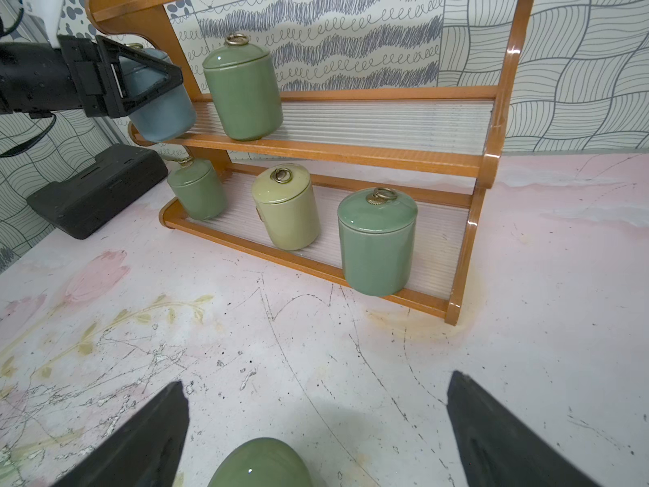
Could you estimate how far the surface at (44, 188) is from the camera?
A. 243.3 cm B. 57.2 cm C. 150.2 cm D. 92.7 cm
B
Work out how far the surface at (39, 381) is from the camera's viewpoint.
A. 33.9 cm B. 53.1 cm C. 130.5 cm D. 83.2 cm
A
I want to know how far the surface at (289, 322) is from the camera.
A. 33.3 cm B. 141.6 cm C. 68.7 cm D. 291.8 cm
A
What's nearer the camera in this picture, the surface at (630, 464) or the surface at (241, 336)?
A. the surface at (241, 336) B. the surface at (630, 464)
B
